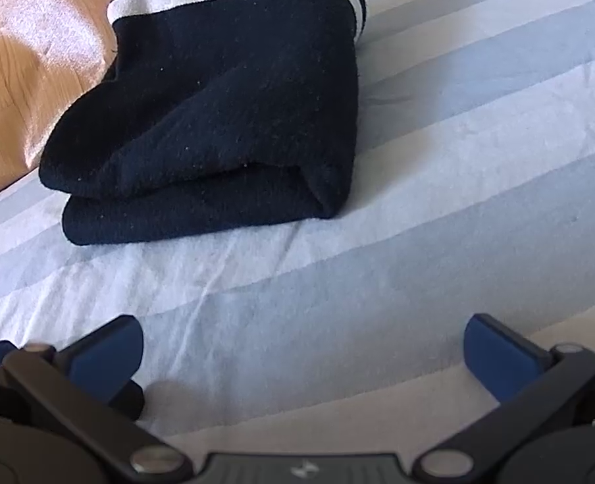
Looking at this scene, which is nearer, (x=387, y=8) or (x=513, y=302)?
(x=513, y=302)

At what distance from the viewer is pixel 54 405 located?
69mm

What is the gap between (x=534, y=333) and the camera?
114mm

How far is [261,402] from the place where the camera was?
0.460 feet

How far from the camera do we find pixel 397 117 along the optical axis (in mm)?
216

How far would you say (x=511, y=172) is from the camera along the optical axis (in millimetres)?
157

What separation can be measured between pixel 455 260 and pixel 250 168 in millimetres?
97

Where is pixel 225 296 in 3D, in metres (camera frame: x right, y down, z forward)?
(-0.027, 0.021, 0.183)

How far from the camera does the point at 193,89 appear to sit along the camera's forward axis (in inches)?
10.32

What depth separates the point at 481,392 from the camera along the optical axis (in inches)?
4.34

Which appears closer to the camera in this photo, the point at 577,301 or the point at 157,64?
the point at 577,301

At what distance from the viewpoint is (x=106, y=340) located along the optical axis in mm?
109

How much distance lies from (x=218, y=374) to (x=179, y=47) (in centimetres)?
20.7

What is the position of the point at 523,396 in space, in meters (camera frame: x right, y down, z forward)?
(0.036, 0.025, 0.070)

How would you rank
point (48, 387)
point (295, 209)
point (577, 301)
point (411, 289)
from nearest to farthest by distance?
1. point (48, 387)
2. point (577, 301)
3. point (411, 289)
4. point (295, 209)

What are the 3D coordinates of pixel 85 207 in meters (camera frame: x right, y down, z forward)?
(-0.116, -0.018, 0.249)

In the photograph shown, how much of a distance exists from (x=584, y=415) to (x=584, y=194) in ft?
0.28

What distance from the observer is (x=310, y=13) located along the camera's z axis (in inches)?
8.95

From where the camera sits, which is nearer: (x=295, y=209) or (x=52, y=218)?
(x=295, y=209)

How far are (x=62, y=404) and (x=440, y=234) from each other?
0.404 feet

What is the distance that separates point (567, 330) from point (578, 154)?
70 mm

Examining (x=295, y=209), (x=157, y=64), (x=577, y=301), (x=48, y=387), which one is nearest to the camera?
(x=48, y=387)

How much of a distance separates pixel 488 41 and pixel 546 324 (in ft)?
0.58
